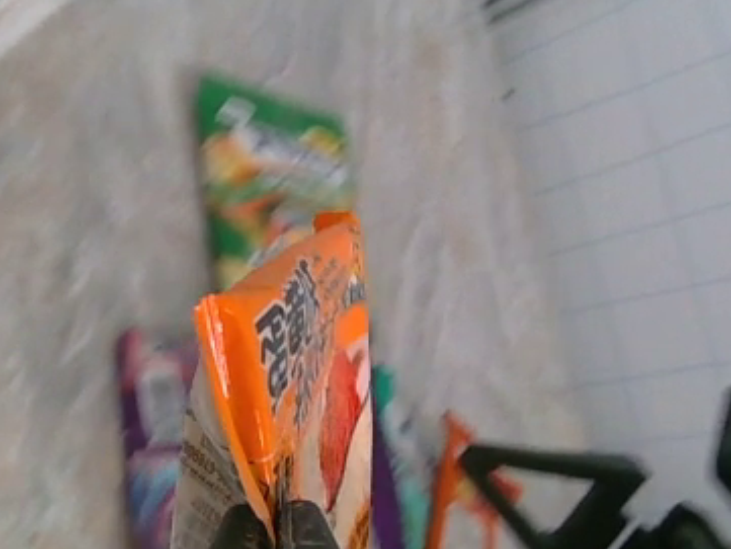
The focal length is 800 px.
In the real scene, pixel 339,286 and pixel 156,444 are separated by 24.2 cm, point to point.
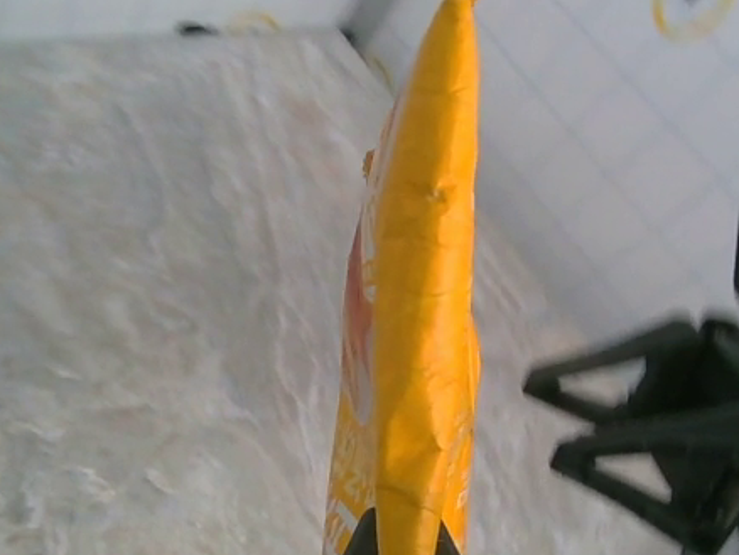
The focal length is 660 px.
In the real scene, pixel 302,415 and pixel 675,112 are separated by 49.4 cm, point to point.
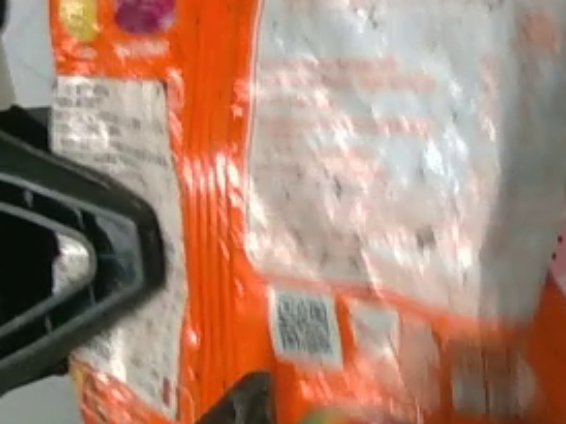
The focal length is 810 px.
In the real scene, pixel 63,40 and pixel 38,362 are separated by 6.4 cm, point to point.
